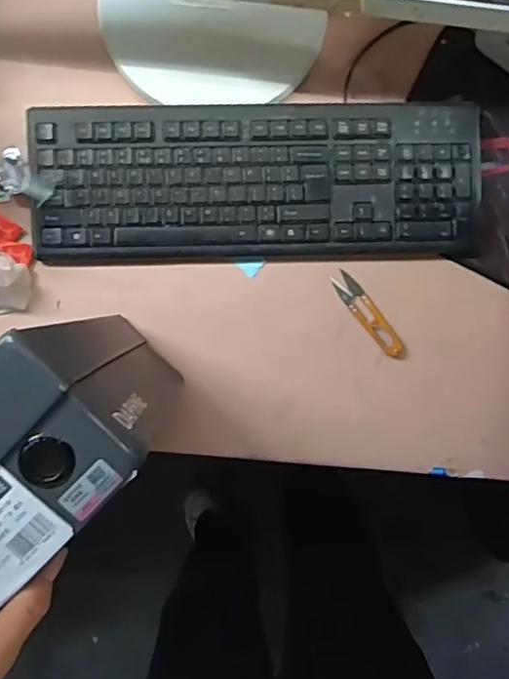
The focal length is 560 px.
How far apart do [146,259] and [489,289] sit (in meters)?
0.350

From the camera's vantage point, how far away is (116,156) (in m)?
0.543

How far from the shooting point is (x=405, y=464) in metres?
0.567

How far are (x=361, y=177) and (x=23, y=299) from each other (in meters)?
0.357

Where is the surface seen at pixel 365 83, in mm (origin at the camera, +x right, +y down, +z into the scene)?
(113, -261, 561)

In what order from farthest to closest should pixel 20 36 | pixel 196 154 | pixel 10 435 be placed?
pixel 20 36 → pixel 196 154 → pixel 10 435

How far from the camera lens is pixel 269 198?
54.6 cm

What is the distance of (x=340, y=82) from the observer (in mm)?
557

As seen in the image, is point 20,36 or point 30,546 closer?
point 30,546

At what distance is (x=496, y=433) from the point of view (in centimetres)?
56.6

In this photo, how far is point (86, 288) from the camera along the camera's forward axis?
564 millimetres

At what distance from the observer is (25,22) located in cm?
61.4

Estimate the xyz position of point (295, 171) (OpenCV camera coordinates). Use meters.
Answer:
(0.041, -0.165, 0.544)

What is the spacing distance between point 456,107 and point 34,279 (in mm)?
455

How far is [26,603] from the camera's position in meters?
0.285

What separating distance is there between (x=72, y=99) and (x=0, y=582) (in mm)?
454

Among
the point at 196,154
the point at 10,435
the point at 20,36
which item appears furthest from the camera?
the point at 20,36

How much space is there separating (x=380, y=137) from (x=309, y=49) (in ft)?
0.395

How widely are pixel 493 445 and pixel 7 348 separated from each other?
0.479 m

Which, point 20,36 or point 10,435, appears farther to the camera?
point 20,36

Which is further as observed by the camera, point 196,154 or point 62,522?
point 196,154

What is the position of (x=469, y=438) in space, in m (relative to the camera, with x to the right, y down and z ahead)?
(0.223, 0.102, 0.571)

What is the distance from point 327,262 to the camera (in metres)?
0.566
